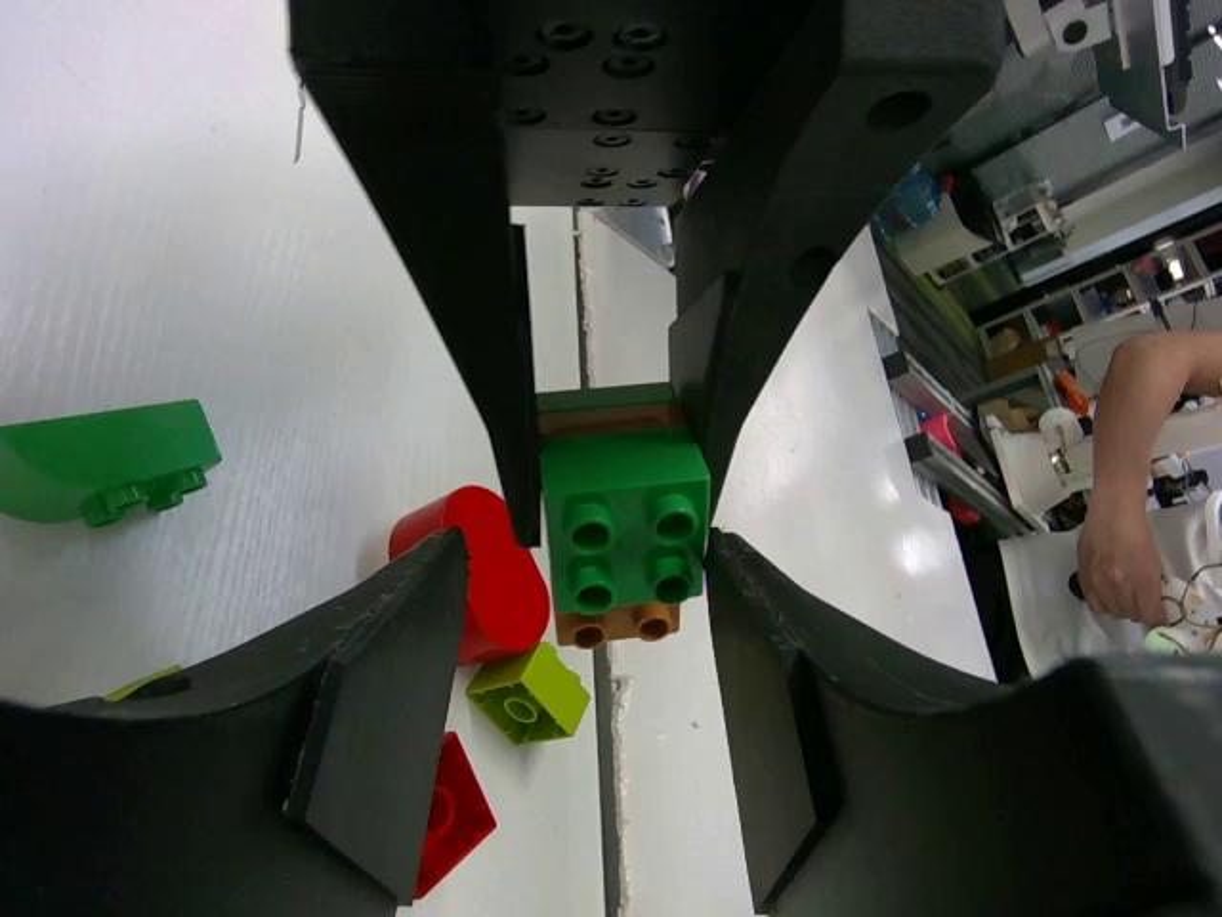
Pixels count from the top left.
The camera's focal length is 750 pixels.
Suppose one were moved onto the camera's line of sight to the other, both keeping their distances. Which of the green curved brick @ [105, 461] or the small yellow-green brick @ [529, 694] would be blocked?
Answer:
The small yellow-green brick
If a tape measure were stretched from the green curved brick @ [105, 461] to the small yellow-green brick @ [529, 694], which way would it unroll in the image, right or left?
Answer:
Right
If the photo were a map with north at the top, would the small yellow-green brick @ [529, 694] be south of the green curved brick @ [105, 461]?
Answer:
Yes
Moving straight from the camera at a steady speed, which of the small yellow-green brick @ [529, 694] or the green curved brick @ [105, 461] would be reached later?
Answer:
The small yellow-green brick
Reading the photo row by row from the bottom, which of the green curved brick @ [105, 461] or the small yellow-green brick @ [529, 694] would you reach first?
Answer:
The small yellow-green brick
Sweeping a sheet leftward across the whole view, which ends up covered last: the small yellow-green brick @ [529, 694] or the green curved brick @ [105, 461]?
Answer:
The green curved brick
